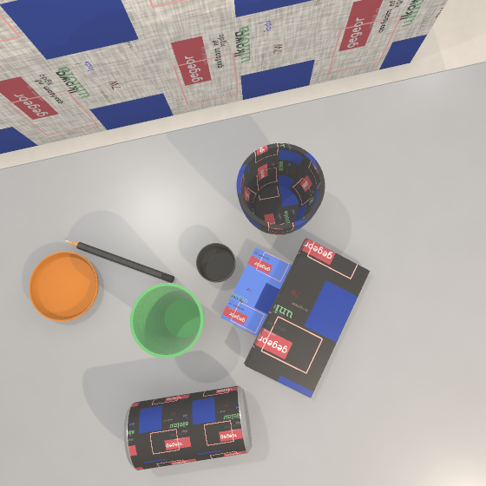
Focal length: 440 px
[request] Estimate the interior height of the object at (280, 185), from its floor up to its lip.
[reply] 9.4 centimeters
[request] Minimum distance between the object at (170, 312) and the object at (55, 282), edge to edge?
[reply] 7.6 centimeters
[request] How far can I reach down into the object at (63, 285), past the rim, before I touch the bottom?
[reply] 1.0 centimeters
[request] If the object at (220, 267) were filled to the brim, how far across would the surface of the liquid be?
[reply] 4.2 centimeters
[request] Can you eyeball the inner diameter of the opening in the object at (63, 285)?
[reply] 7.8 centimeters
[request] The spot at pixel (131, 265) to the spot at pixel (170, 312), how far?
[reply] 7.2 centimeters
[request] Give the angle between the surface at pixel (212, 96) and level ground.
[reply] 90°
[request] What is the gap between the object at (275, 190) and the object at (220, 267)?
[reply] 3.8 centimeters
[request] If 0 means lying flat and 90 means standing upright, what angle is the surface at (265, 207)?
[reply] 0°
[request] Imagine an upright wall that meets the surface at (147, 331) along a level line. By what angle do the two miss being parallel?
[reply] 7°
